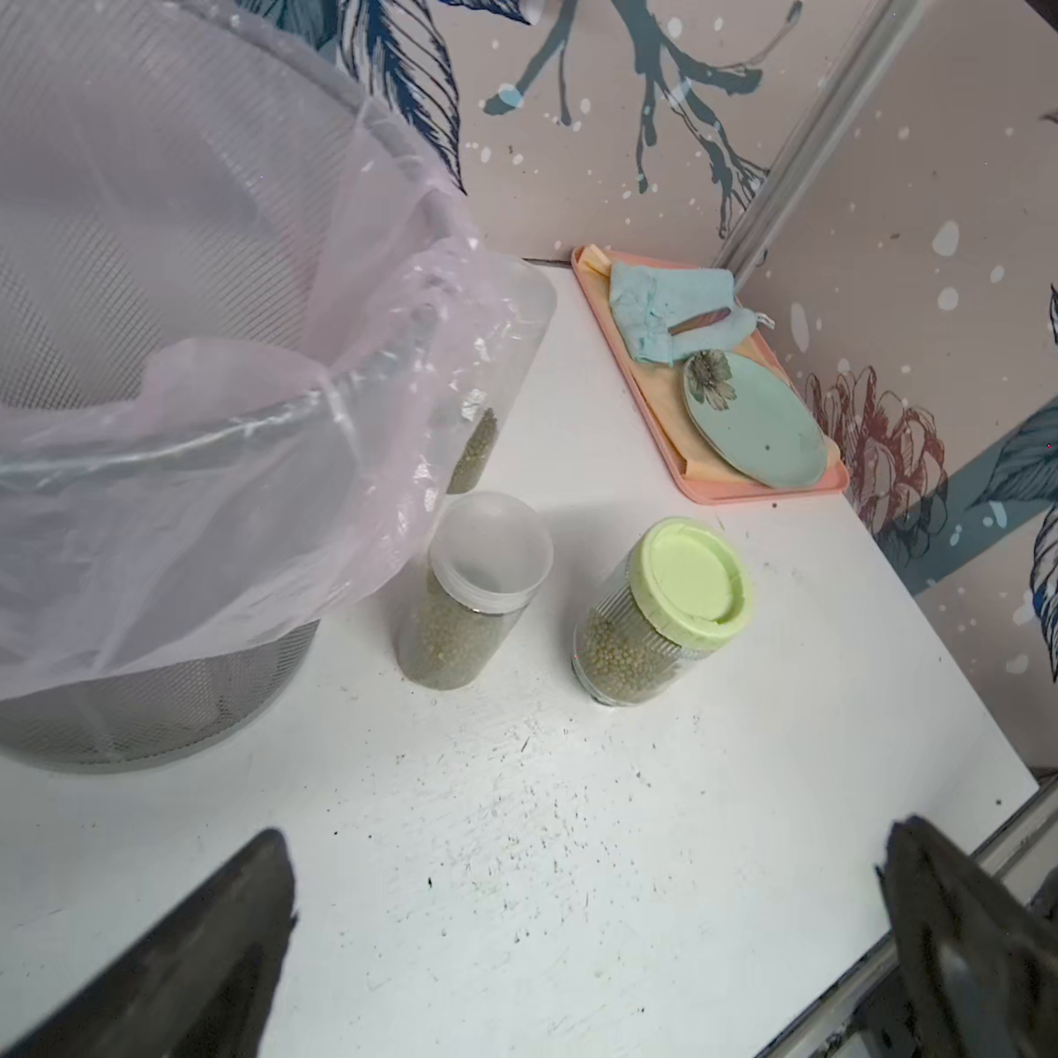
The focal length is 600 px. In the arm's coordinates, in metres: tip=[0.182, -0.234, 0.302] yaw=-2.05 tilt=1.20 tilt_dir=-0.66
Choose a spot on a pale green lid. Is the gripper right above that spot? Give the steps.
Pale green lid: at (688, 578)
Spot straight below the gripper: (339, 979)
Error right in the picture ≈ 0.143 m
Error up in the picture ≈ 0.183 m
Picture right, in the arm's axes = (cos(yaw), sin(yaw)) = (cos(-2.05), sin(-2.05)) = (-0.461, -0.887)
Picture up, in the arm's axes = (-sin(yaw), cos(yaw)) = (0.887, -0.461)
Move = error right * picture right + error up * picture up = 0.143 * (-0.461, -0.887) + 0.183 * (0.887, -0.461) = (0.096, -0.211) m
New position = tip + move = (0.182, -0.234) + (0.096, -0.211) = (0.278, -0.445) m
Length of the move = sqrt(0.096^2 + (-0.211)^2) = 0.232 m
Lined up (within 0.02 m)? 0.232 >= 0.02, so no
